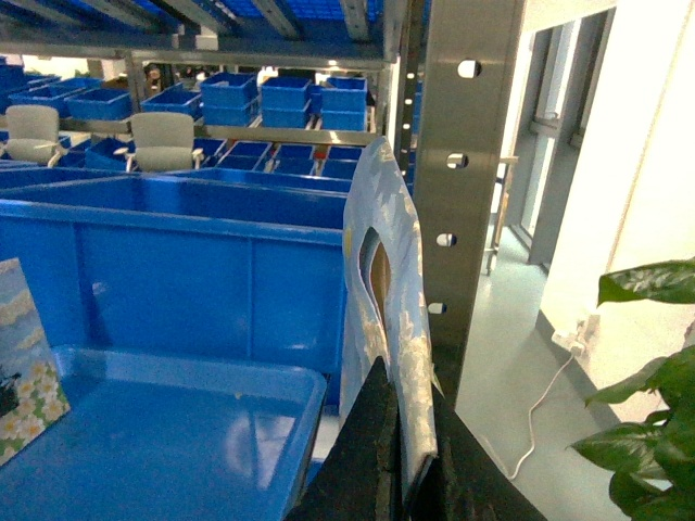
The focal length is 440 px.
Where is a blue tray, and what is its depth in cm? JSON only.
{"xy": [191, 436], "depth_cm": 39.8}
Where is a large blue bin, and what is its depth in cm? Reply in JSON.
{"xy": [211, 266], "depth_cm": 45.0}
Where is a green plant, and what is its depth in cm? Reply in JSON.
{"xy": [662, 444], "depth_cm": 80.2}
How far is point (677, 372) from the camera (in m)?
0.85
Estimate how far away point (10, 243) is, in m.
0.46
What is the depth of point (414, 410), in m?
0.07
